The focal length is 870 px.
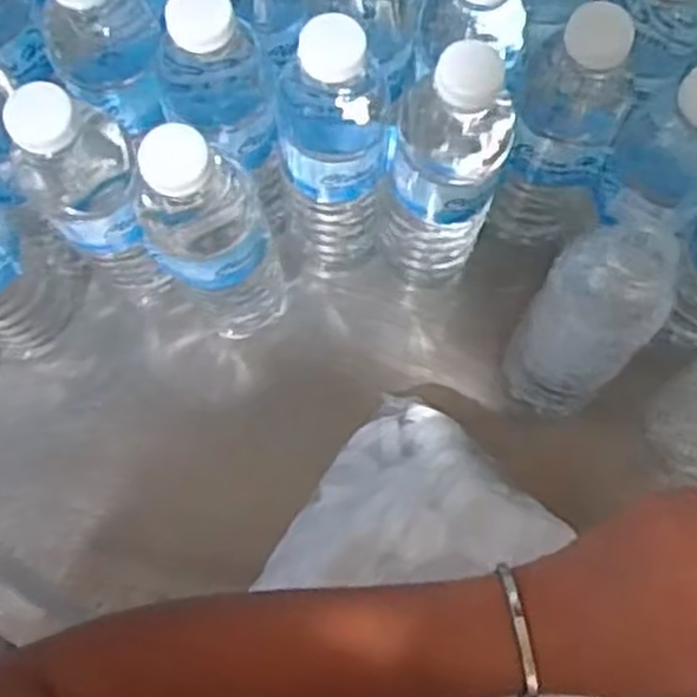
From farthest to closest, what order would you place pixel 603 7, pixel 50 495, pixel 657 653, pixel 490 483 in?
1. pixel 50 495
2. pixel 490 483
3. pixel 603 7
4. pixel 657 653

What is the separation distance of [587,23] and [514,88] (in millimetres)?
59

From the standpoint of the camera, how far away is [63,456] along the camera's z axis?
1.817ft

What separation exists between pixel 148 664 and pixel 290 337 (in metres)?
0.267

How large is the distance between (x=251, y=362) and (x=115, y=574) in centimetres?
15.7

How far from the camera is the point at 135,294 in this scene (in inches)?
22.94

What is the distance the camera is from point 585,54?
0.412 m

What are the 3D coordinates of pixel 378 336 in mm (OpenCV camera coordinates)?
(20, -8, 590)

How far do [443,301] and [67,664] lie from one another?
336 millimetres

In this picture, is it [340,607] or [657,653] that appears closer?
[657,653]

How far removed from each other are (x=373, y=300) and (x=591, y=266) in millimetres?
220

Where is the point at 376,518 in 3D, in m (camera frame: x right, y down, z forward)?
(0.015, 0.092, 0.474)

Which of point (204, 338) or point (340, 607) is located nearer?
point (340, 607)

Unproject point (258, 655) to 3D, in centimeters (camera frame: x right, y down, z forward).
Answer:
(-3.7, 12.6, 36.2)

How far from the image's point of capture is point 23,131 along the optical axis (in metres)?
0.396

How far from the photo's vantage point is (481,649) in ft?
1.149

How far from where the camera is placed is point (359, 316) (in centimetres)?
59.3

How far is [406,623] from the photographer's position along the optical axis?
0.361 metres

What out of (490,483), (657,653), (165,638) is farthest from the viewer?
(490,483)

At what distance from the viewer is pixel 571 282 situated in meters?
0.410

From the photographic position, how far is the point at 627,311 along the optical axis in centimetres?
40.5

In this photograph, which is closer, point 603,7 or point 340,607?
point 340,607

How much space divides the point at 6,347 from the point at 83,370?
0.055 metres
